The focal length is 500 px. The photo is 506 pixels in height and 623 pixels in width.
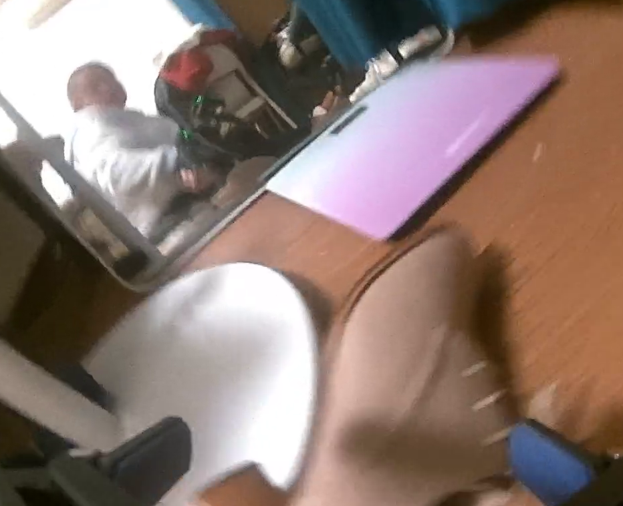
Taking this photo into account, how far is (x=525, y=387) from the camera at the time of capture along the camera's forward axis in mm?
245

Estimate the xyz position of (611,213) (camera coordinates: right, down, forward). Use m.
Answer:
(0.200, -0.031, 0.287)

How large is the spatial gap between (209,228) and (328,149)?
0.195m

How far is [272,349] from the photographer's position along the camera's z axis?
0.349 m

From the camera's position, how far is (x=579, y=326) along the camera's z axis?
249 mm

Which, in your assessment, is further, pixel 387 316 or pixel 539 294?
pixel 539 294

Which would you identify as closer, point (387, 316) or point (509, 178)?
point (387, 316)

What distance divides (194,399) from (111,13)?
10.961 ft

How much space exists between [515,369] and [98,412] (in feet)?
0.994

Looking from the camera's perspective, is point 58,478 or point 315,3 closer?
point 58,478

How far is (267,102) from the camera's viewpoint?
2430mm

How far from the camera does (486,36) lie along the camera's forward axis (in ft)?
1.995

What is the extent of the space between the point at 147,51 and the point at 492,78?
2846 mm

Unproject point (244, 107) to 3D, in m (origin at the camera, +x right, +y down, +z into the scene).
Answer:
(-0.337, -0.724, 2.374)

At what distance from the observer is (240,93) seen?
92.88 inches

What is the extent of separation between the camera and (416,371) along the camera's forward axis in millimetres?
220

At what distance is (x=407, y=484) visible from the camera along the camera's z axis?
0.185 metres
